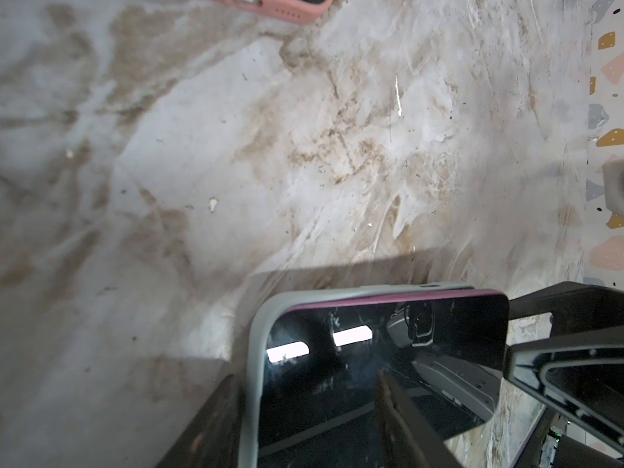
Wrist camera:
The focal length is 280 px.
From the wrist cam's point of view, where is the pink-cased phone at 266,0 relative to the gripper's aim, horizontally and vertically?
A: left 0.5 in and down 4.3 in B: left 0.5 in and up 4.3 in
B
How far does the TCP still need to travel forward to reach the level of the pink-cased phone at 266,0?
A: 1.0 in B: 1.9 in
B
